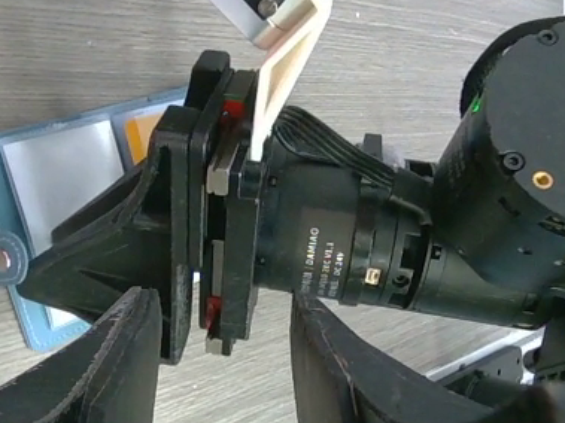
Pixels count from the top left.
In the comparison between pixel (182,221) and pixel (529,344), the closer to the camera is pixel (182,221).
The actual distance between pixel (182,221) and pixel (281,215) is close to 1.4 inches.
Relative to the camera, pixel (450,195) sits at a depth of 7.1 inches.
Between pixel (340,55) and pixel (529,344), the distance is 14.9 inches.
